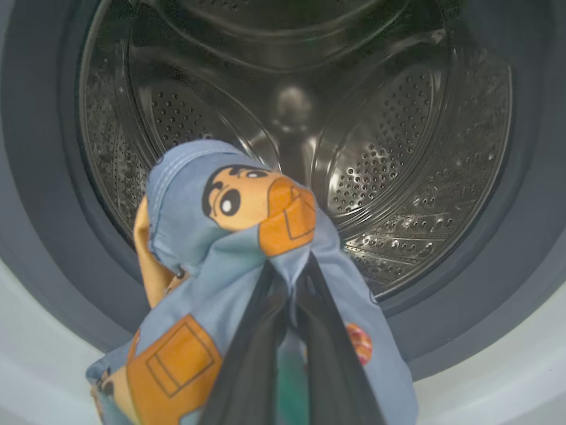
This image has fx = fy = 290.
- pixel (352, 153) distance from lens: 44.3 cm
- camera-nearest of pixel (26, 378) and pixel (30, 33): pixel (30, 33)
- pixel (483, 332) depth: 17.6 cm
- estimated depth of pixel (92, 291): 16.4 cm
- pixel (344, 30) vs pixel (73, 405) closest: pixel (73, 405)
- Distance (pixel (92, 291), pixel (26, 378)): 8.8 cm
